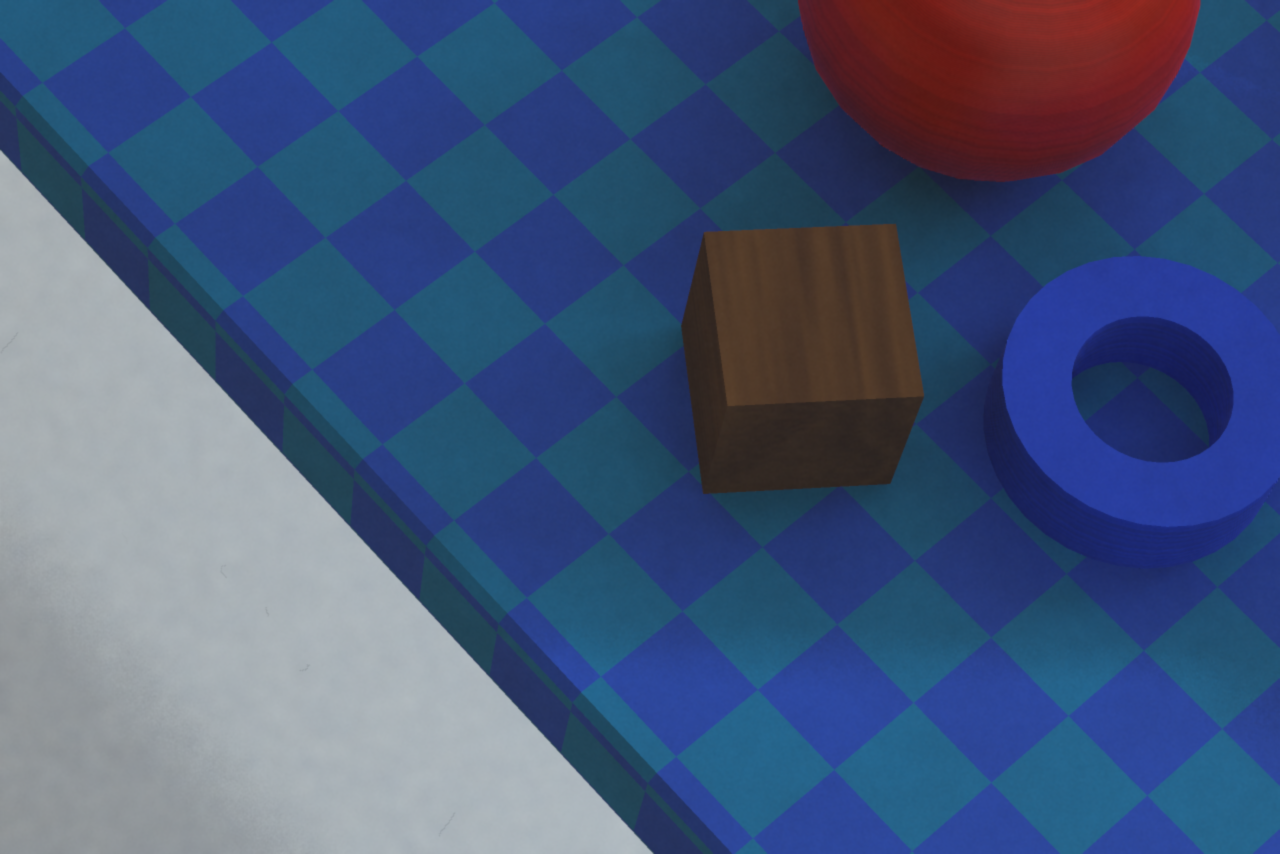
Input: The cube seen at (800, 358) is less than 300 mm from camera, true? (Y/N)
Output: N
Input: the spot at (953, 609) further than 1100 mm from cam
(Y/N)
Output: N
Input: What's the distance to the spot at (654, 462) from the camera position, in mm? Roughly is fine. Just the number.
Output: 677
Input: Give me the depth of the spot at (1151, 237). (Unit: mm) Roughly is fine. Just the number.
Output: 713
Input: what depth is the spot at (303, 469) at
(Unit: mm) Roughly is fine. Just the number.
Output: 696
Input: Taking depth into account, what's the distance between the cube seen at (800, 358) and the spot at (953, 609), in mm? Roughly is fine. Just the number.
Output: 61
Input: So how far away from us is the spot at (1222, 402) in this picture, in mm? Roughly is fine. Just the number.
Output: 683
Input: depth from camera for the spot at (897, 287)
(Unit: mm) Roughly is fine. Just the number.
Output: 658
